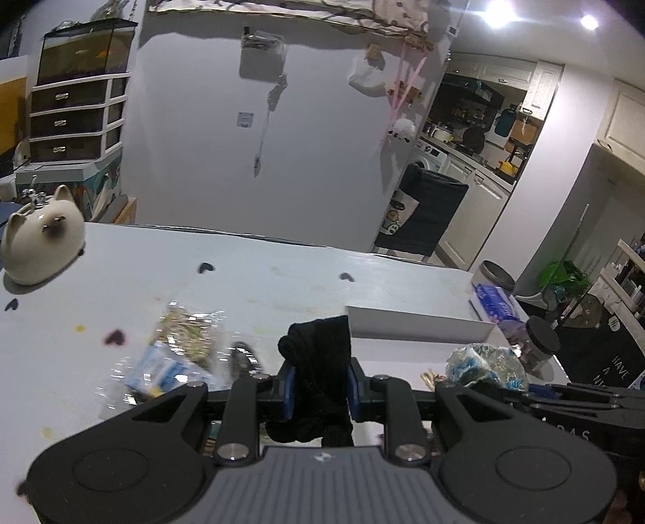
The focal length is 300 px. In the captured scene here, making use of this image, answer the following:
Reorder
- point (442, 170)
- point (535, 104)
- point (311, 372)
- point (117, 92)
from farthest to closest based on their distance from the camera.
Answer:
point (442, 170), point (535, 104), point (117, 92), point (311, 372)

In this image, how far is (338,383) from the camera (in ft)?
0.43

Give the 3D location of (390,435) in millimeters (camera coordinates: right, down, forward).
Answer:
(17, 35, 67)

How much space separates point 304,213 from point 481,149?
7.815ft

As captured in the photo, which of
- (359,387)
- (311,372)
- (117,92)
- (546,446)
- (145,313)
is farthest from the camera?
(117,92)

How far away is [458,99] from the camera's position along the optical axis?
264.2 cm

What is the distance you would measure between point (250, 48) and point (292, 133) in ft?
1.21

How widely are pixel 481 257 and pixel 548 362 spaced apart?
1.63 m

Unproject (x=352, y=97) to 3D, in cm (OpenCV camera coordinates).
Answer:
(11.2, -71.9, 92.3)

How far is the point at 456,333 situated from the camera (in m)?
0.50

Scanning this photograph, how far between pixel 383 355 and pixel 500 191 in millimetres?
1988

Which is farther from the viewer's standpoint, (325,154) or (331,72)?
(325,154)

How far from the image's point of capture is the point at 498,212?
71.91 inches

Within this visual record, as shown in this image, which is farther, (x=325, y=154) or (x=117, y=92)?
(x=325, y=154)

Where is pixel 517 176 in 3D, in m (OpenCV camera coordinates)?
(1.372, -0.832, 1.672)

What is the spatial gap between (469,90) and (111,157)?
287.3 cm

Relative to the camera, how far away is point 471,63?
6.386ft

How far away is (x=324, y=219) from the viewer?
1255mm

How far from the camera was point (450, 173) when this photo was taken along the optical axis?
2.33 meters

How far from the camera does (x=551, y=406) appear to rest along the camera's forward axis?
4.53 inches

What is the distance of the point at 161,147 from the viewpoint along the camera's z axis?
91.8cm

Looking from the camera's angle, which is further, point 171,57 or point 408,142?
point 408,142

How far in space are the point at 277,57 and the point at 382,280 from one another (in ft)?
2.78
